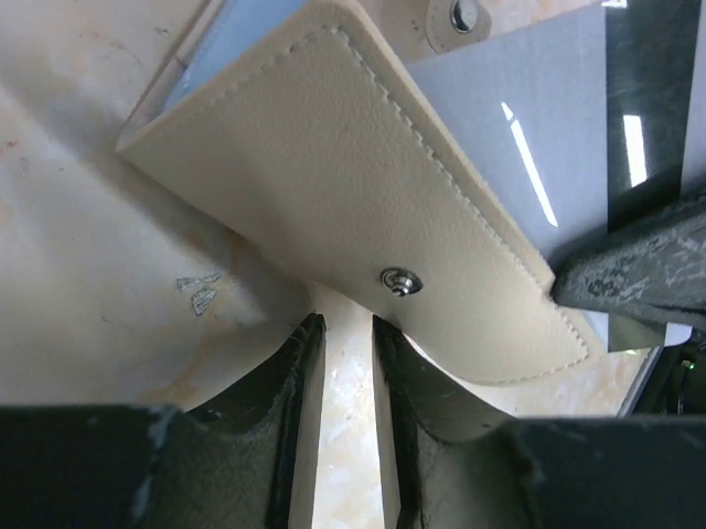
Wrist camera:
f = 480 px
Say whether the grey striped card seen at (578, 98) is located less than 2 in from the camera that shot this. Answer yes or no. no
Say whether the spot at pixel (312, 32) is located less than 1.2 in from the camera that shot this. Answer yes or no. no
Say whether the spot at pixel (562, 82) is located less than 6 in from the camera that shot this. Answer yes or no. yes
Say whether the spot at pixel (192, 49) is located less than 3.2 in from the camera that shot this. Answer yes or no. no
